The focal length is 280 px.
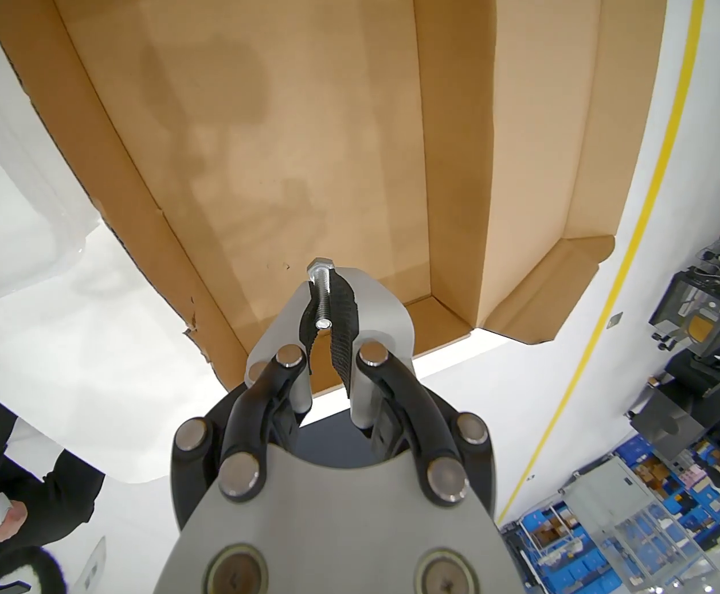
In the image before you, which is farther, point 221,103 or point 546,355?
point 546,355

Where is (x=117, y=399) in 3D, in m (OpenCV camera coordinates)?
(-0.247, 0.106, 0.262)

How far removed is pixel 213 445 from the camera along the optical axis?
68mm

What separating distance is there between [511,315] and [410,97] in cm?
20.8

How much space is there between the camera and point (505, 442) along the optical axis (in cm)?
275.1

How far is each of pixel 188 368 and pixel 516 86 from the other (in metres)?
0.350

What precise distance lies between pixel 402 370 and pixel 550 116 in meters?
0.249

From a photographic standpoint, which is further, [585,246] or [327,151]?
[585,246]

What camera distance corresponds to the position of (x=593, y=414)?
3.070m

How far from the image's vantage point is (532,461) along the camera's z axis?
337.8 centimetres

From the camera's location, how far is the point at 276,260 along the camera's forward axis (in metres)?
0.228

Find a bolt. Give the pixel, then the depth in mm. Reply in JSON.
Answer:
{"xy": [322, 272], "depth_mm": 126}

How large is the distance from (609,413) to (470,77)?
4.527m

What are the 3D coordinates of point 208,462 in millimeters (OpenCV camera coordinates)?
(-37, 41, 65)

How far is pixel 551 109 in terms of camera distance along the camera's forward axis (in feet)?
0.679

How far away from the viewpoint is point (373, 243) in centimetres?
24.8

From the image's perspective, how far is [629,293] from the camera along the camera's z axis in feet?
6.073
